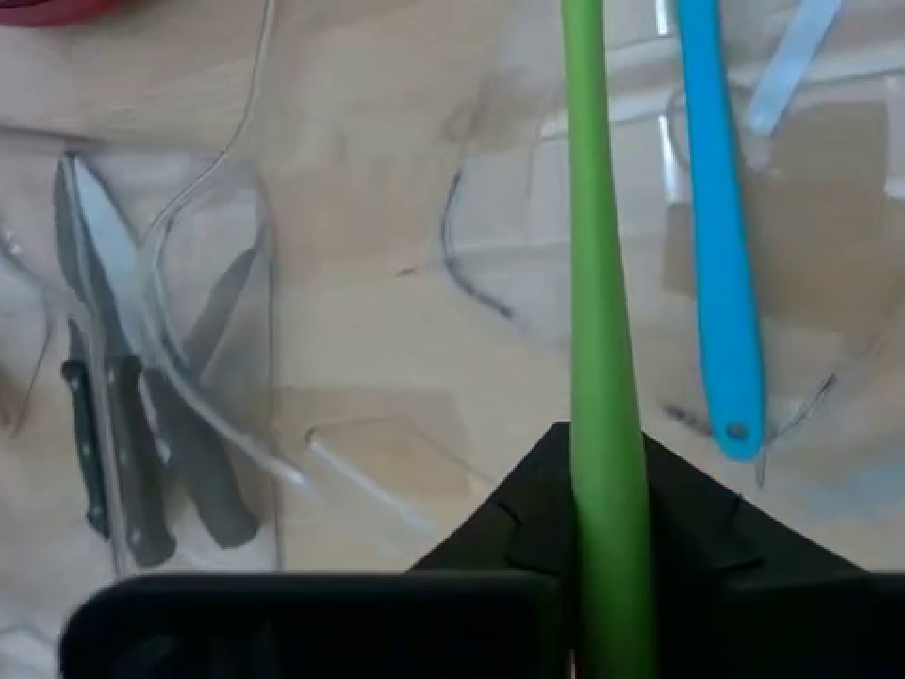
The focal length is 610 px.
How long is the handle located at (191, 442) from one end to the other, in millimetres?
About 102 millimetres
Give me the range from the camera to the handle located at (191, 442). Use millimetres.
About 304 millimetres
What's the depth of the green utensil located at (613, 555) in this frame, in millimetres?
About 72 millimetres
